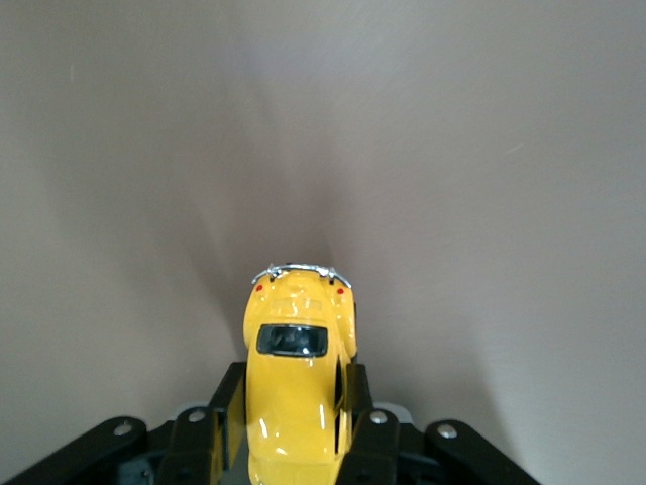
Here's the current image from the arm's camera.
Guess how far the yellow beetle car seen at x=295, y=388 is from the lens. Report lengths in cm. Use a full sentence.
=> In camera coordinates, the yellow beetle car seen at x=295, y=388 has a depth of 14.2 cm.
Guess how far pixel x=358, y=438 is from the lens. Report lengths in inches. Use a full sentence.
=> Seen from the camera, pixel x=358, y=438 lies at a depth of 4.2 in.
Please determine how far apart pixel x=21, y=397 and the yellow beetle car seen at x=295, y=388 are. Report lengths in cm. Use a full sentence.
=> The distance from pixel x=21, y=397 to the yellow beetle car seen at x=295, y=388 is 16.1 cm.
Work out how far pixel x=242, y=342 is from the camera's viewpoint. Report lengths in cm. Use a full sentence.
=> Pixel x=242, y=342 has a depth from the camera of 19.3 cm.
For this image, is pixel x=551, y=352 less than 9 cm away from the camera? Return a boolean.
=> False
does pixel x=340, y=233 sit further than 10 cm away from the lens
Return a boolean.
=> True
